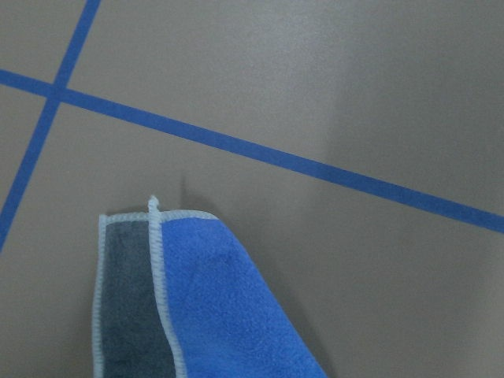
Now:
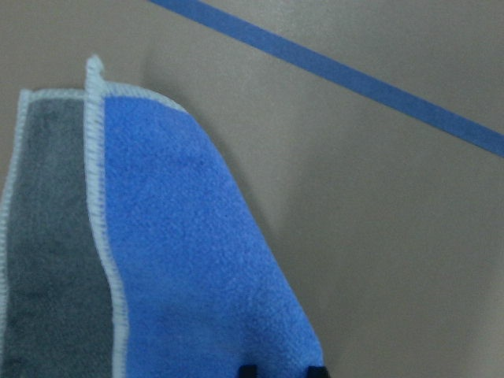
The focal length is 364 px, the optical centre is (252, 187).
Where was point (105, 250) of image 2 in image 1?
[169, 327]
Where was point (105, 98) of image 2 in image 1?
[161, 224]
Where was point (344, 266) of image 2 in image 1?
[346, 321]
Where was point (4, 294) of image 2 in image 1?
[101, 362]
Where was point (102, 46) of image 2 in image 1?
[151, 174]
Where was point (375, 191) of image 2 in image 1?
[364, 260]
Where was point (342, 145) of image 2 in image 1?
[334, 227]
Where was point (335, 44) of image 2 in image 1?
[320, 150]
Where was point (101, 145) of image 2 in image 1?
[162, 256]
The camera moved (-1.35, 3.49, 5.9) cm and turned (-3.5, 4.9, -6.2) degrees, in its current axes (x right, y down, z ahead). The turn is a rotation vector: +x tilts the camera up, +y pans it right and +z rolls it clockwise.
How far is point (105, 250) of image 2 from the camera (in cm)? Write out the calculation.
In image 1: (169, 327)
Lens distortion: small
Corrected for the turn = (169, 327) rotated by (3.5, -4.9, 6.2) degrees = (124, 294)
Shift in y = 294 - 250 = 44 px
Pixels from centre = 294 - 187 = 107 px
Depth = (focal length * move down - pixels from centre * move ahead) / shift = (364 * 3.49 - 107 * 5.9) / 44 = (1270.36 - 631.3) / 44 = 639.06 / 44 = 14.5 cm
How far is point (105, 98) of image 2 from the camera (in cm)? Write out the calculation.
In image 1: (161, 224)
Lens distortion: small
Corrected for the turn = (161, 224) rotated by (3.5, -4.9, 6.2) degrees = (125, 190)
Shift in y = 190 - 98 = 92 px
Pixels from centre = 190 - 187 = 3 px
Depth = (focal length * move down - pixels from centre * move ahead) / shift = (364 * 3.49 - 3 * 5.9) / 92 = (1270.36 - 17.7) / 92 = 1252.66 / 92 = 13.6 cm
